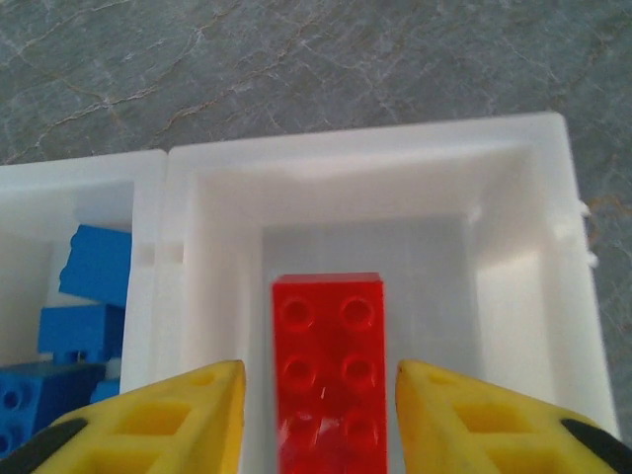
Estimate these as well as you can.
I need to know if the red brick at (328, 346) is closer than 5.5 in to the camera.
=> Yes
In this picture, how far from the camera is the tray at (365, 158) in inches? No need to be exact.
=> I'd estimate 5 in.
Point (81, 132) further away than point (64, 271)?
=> Yes
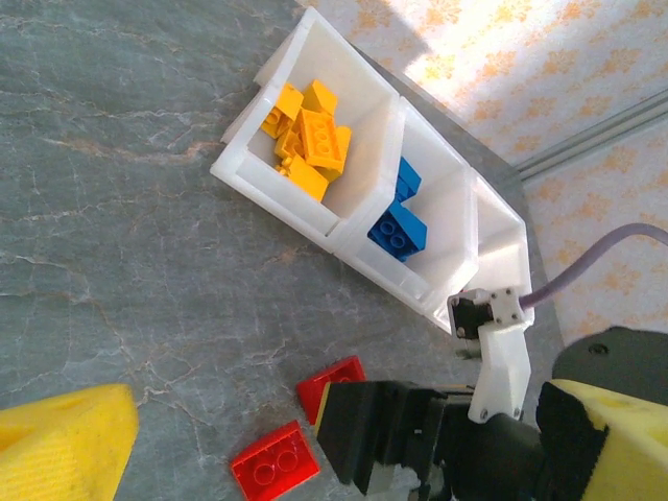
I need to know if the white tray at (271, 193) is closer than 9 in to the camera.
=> No
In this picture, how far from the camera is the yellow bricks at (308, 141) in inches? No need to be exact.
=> I'd estimate 14 in.
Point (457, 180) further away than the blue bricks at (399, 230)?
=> Yes
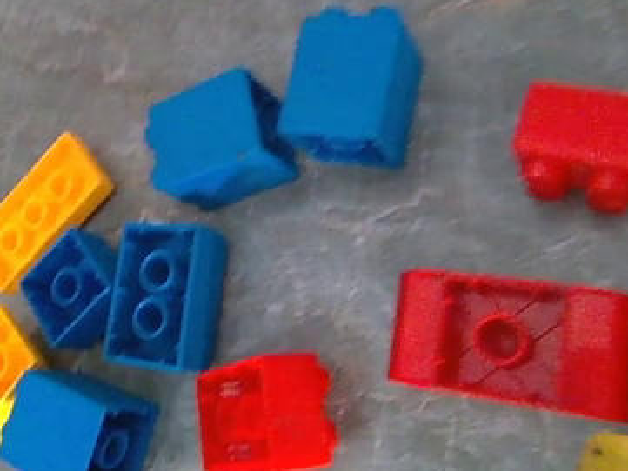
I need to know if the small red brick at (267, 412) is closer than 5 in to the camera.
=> No
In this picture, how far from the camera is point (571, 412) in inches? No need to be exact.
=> I'd estimate 7 in.
